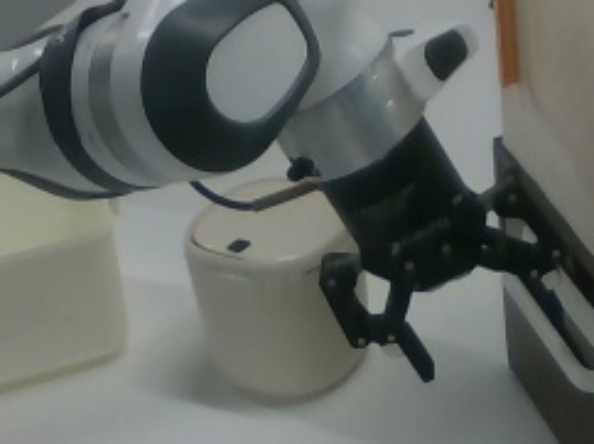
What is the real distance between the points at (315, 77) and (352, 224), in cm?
10.4
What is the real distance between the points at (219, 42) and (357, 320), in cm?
25.1
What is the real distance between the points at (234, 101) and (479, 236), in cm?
21.3
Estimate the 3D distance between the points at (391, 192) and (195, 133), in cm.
15.4
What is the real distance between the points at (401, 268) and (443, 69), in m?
0.12
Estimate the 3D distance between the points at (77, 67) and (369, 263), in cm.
23.0
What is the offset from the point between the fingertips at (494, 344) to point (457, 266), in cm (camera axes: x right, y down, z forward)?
-2.8, -4.9, -4.3
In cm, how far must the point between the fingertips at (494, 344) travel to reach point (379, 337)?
7.4
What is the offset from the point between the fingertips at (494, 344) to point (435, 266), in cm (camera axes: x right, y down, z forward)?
-4.1, -4.9, -4.3
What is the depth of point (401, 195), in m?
0.85
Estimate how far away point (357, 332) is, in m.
0.93
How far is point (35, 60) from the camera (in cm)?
80.4
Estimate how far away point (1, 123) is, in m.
0.80
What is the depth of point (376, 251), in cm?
90.1
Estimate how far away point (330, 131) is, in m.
0.82
